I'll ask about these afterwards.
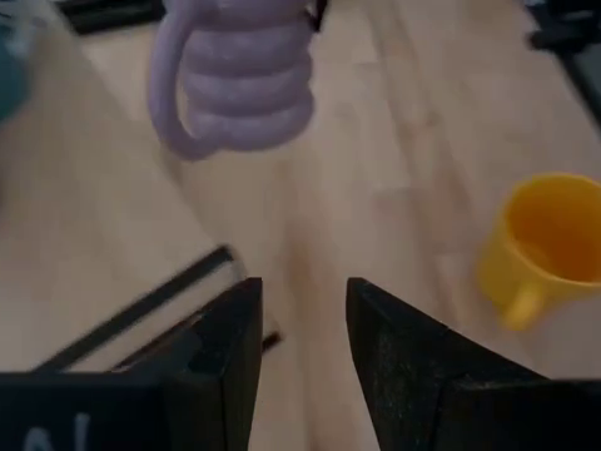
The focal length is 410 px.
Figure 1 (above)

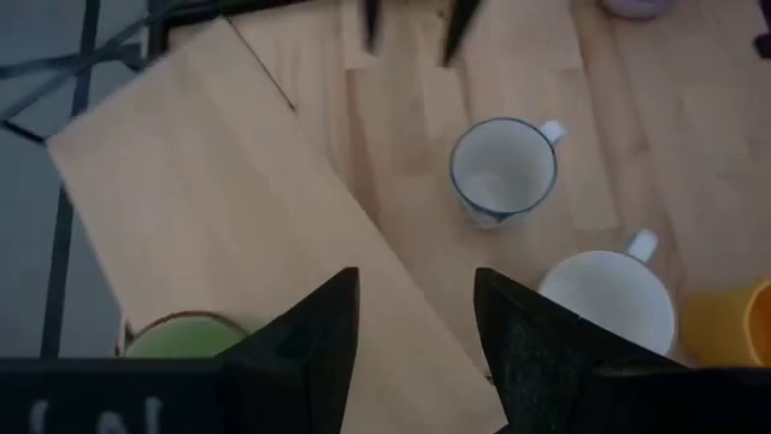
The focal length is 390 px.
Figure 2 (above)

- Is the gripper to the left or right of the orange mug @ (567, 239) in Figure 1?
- Left
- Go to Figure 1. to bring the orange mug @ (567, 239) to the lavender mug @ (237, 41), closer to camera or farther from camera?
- Closer
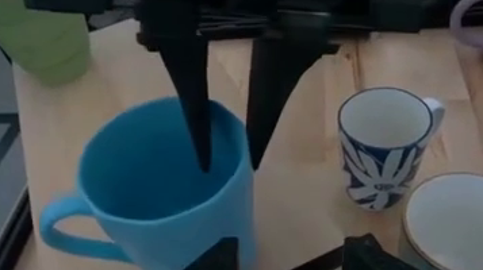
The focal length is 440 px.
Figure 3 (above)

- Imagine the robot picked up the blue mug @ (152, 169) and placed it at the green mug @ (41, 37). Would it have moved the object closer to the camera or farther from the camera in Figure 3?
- Farther
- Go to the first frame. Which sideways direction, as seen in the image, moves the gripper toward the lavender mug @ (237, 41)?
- Left
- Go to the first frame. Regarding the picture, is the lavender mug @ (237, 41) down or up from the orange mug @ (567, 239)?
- Up
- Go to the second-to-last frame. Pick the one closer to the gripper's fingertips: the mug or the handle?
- The mug
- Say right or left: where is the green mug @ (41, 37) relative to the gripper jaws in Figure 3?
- Left
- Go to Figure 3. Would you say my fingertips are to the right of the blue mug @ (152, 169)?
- Yep
